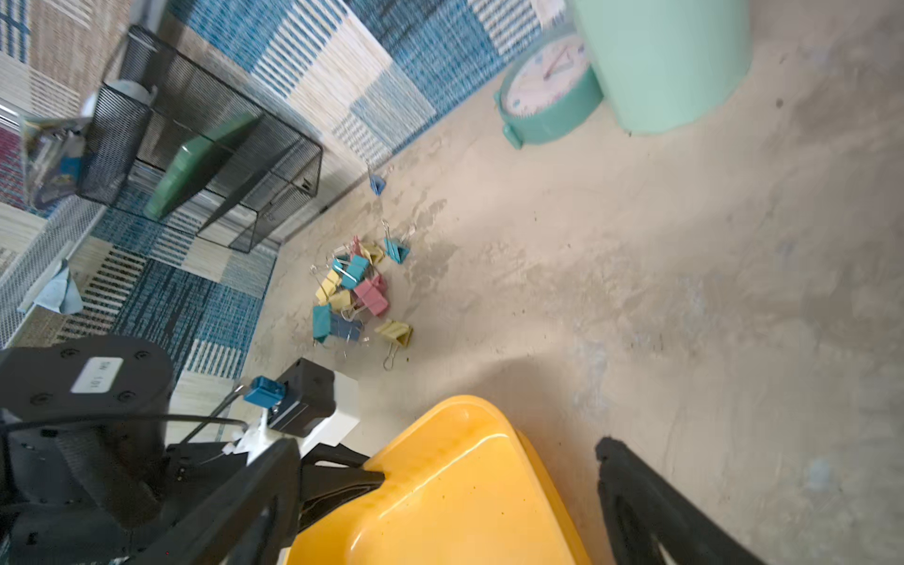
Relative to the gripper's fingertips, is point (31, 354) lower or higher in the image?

Higher

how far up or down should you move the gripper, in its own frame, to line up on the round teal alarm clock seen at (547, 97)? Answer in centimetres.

9.9 cm up

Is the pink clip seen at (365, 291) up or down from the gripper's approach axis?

Down

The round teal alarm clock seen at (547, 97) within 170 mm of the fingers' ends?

No

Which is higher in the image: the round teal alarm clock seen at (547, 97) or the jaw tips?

The round teal alarm clock seen at (547, 97)

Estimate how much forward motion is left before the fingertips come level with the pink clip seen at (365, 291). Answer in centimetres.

34.8 cm

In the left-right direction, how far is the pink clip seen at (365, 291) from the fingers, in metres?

0.123 m left

